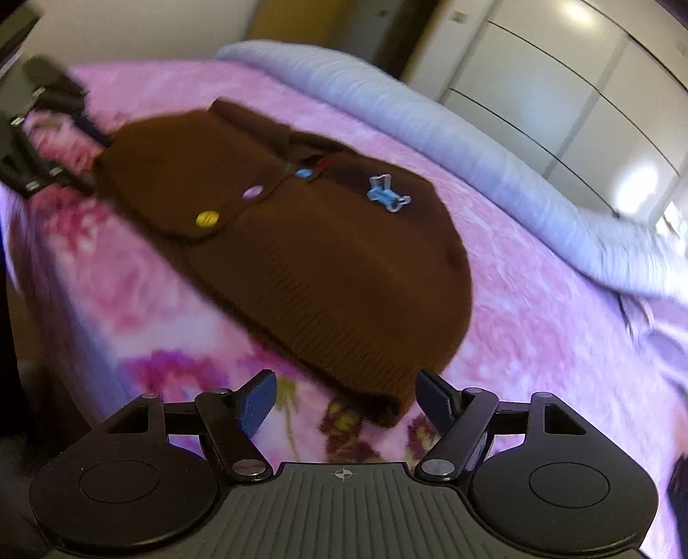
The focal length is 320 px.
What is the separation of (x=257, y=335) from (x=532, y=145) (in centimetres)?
224.2

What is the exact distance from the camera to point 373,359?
20.5cm

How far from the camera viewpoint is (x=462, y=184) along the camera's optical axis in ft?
2.426

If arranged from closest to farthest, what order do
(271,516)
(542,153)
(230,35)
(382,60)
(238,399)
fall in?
(271,516)
(238,399)
(230,35)
(542,153)
(382,60)

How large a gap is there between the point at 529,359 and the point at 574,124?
2093 millimetres

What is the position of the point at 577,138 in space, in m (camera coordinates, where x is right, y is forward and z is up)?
(1.500, 1.507, 1.043)

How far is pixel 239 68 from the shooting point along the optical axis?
0.804m

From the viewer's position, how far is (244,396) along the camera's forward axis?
3.69 inches

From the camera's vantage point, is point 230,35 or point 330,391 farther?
point 230,35

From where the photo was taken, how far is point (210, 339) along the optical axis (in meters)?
0.178

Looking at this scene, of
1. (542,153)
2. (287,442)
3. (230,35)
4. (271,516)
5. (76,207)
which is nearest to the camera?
(271,516)

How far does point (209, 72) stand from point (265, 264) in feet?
2.694

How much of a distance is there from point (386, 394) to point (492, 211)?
65.1cm

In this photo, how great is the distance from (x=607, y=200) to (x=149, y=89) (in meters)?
2.418

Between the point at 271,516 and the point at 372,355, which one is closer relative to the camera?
the point at 271,516

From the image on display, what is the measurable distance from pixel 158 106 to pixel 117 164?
276 millimetres

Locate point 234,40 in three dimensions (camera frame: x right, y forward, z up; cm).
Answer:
(-64.5, 133.6, 149.6)

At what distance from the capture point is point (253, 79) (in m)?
0.778

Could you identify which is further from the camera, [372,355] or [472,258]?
[472,258]

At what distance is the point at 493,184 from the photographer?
28.85 inches

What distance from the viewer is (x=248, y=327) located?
195mm

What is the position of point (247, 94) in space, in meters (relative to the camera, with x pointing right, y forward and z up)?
(-0.234, 0.631, 0.485)

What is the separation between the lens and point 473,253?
0.457 meters
